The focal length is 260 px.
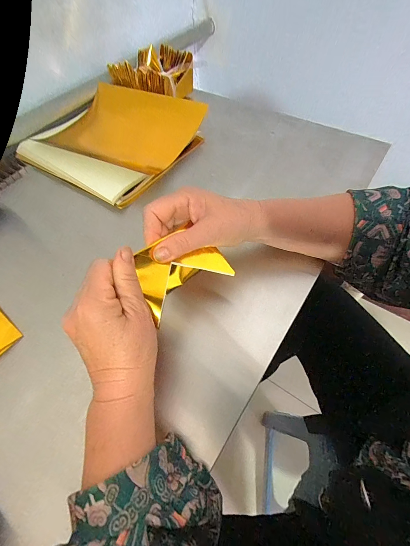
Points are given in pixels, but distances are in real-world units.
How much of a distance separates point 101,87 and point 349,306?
2.073 feet

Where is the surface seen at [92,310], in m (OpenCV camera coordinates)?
(-0.086, 0.029, 0.199)

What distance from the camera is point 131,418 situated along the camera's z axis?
0.195 metres

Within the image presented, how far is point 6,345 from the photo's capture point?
0.944ft

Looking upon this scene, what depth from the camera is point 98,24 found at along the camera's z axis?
0.529 metres

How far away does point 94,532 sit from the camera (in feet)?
0.526

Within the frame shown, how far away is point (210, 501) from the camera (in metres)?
0.205

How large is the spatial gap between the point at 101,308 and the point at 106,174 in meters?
0.267

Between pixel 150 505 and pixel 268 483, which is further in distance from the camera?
pixel 268 483

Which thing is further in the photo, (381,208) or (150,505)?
(381,208)

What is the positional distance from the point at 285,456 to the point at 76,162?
879 mm

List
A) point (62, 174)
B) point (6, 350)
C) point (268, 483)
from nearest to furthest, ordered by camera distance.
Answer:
1. point (6, 350)
2. point (62, 174)
3. point (268, 483)

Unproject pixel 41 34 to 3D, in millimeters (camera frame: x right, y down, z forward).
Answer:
(-295, -432, 470)

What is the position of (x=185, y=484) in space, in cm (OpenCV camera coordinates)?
(-1.5, 15.7, 19.2)

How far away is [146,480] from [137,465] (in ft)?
0.039

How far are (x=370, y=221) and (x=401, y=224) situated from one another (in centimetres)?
3.2

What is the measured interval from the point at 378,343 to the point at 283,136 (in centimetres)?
40.9

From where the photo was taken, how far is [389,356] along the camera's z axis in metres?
0.453

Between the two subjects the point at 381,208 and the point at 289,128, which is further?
the point at 289,128

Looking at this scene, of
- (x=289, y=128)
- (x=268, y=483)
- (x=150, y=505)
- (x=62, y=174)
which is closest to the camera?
(x=150, y=505)

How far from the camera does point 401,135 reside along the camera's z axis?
596 millimetres

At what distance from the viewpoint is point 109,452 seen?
18.4 centimetres

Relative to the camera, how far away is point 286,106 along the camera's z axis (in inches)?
31.71
